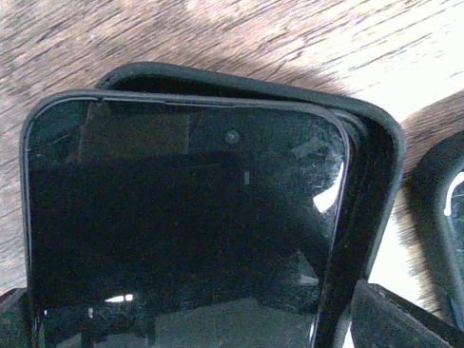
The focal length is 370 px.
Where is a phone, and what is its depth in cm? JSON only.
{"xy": [183, 212], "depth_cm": 8.3}
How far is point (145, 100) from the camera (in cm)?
7.7
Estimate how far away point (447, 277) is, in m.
0.100
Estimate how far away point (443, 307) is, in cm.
11.3
